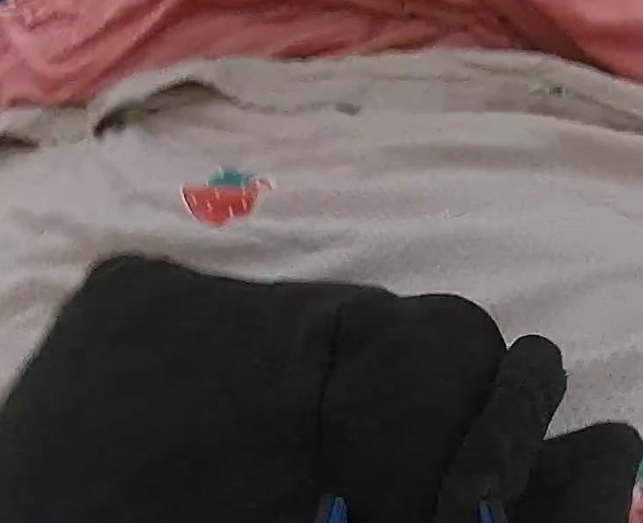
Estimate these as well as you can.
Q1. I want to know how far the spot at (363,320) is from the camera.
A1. 14.2 cm.

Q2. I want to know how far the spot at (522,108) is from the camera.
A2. 34.3 cm.

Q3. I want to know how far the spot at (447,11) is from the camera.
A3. 43.7 cm.

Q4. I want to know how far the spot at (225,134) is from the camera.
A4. 39.6 cm.

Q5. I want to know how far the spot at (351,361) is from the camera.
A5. 13.5 cm.

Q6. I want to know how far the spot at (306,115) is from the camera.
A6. 39.7 cm.

